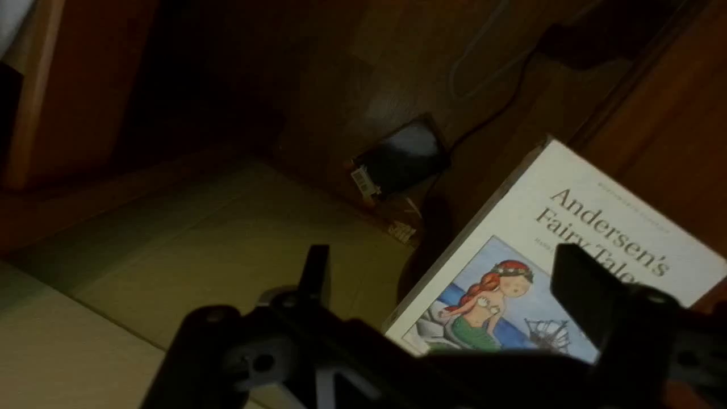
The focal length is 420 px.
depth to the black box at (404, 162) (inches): 32
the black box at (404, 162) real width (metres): 0.11
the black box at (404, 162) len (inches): 8
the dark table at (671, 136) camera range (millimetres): 263
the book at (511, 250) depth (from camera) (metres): 0.28
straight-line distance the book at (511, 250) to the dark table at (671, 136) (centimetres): 12
